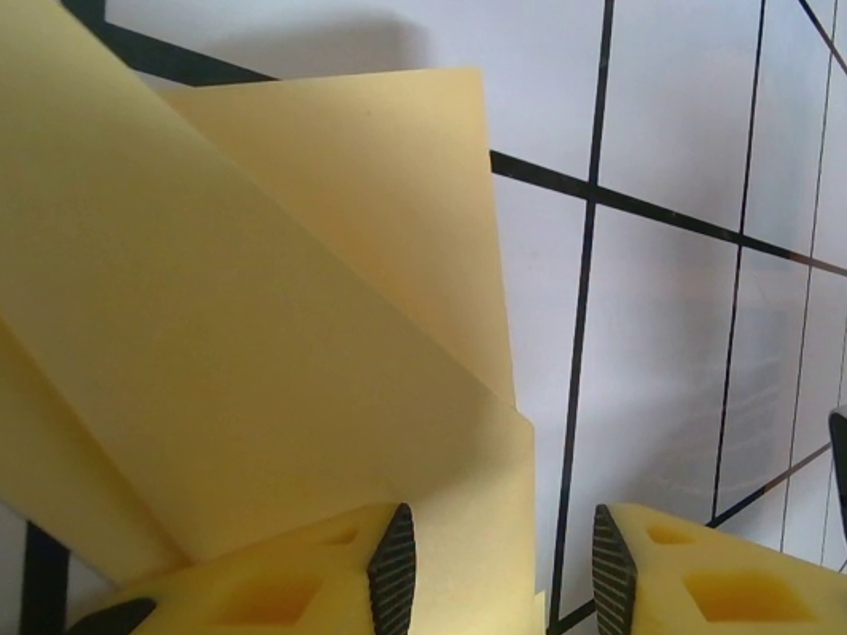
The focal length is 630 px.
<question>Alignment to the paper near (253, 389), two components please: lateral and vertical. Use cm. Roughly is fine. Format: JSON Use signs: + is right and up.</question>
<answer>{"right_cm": -3, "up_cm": 3}</answer>
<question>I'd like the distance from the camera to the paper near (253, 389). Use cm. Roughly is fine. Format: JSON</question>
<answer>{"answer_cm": 8}</answer>
